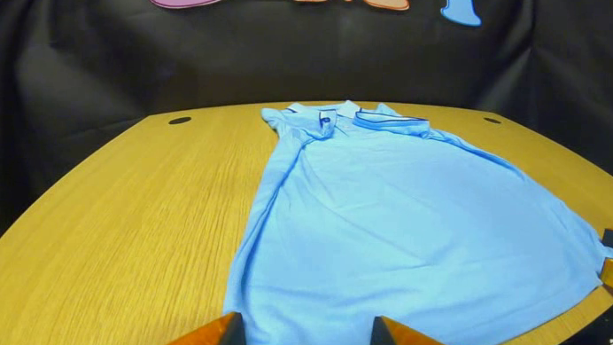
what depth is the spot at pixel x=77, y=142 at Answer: 62.3 cm
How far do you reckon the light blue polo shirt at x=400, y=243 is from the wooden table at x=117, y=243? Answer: 24.0 cm
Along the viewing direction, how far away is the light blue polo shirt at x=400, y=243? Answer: 19.9 cm
